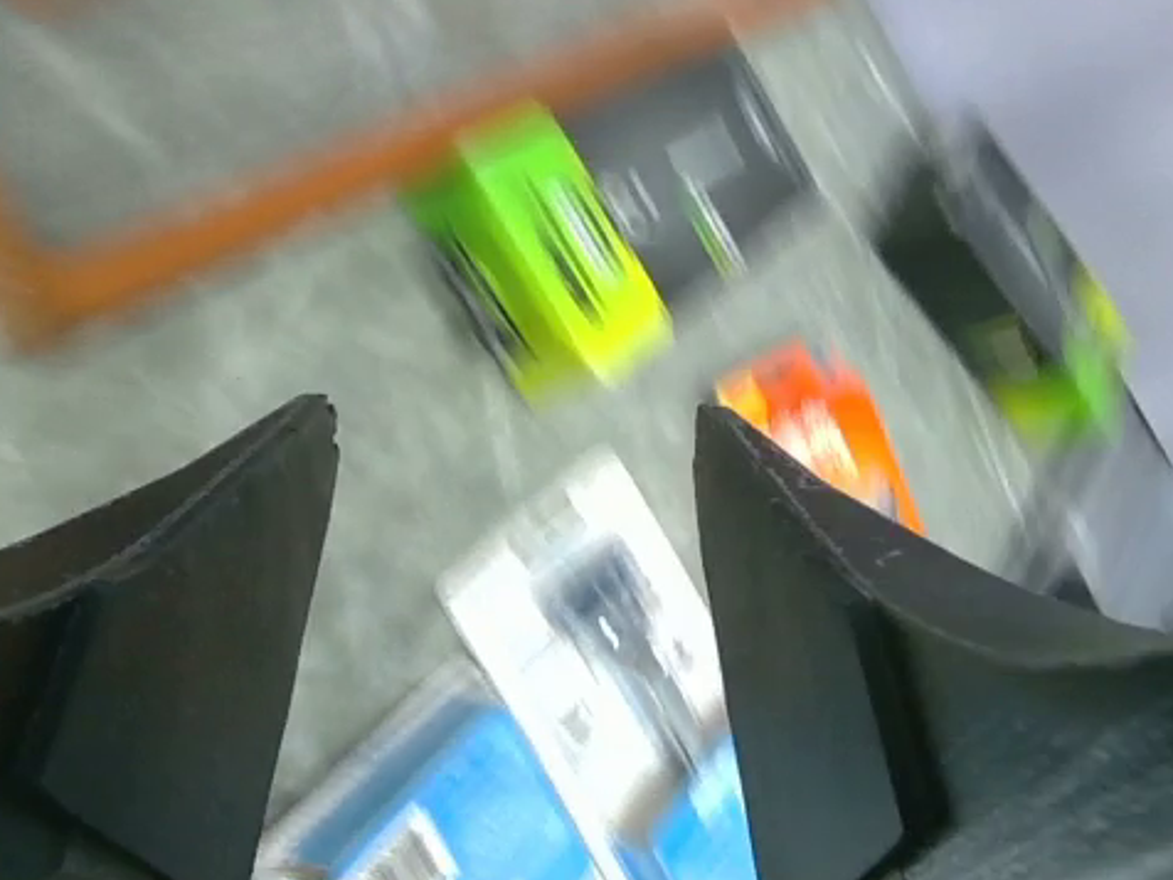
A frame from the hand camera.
Q: What's the distance from my viewpoint to the box located at 967,237? Answer in a sentence.
A: Its depth is about 54.6 cm.
Q: Tell me how long the box located at 967,237 is, end to end. Tell me briefly.
A: Around 20.4 cm, longest side.
